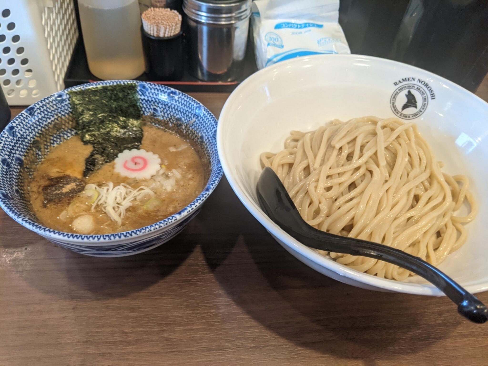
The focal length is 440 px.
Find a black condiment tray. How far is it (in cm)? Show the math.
Position in the image: (184, 84)
Endpoints: (67, 69), (255, 71)
Apparent span = √((255 - 67)² + (71 - 69)²) = 188 px
Physical span ≈ 20.1 cm
Depth = focal length · physical span / apparent span = 440 · 20.1 / 188 = 47.0 cm
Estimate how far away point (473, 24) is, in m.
0.42
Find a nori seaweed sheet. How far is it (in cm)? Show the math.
Position in the image: (107, 121)
Endpoints: (104, 163), (109, 85)
Apparent span = √((109 - 104)² + (163 - 85)²) = 78 px
Physical span ≈ 6.6 cm
Depth = focal length · physical span / apparent span = 440 · 6.6 / 78 = 37.2 cm
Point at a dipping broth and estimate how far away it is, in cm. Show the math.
Position in the image: (139, 210)
Endpoints: (31, 200), (205, 172)
Apparent span = √((205 - 31)² + (200 - 172)²) = 176 px
Physical span ≈ 13.6 cm
Depth = focal length · physical span / apparent span = 440 · 13.6 / 176 = 34.0 cm
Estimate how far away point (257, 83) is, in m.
0.36
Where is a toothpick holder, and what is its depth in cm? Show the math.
Position in the image: (163, 56)
Endpoints: (141, 27), (173, 80)
Apparent span = √((173 - 141)² + (80 - 27)²) = 62 px
Physical span ≈ 6.2 cm
Depth = focal length · physical span / apparent span = 440 · 6.2 / 62 = 44.0 cm
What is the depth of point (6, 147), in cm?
31.3
